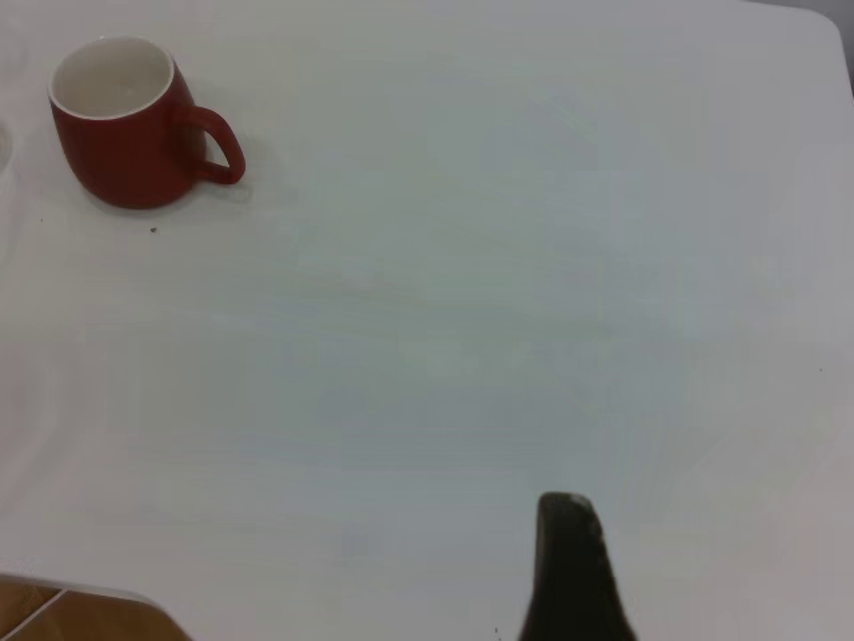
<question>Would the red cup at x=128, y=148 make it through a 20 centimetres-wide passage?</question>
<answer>Yes</answer>
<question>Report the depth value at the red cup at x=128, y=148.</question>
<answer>526 millimetres</answer>
